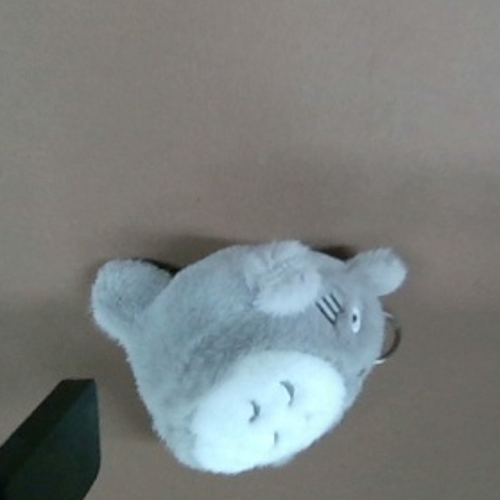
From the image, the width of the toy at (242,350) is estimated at 9.1 centimeters.
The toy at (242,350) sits 21.9 centimeters from the camera.
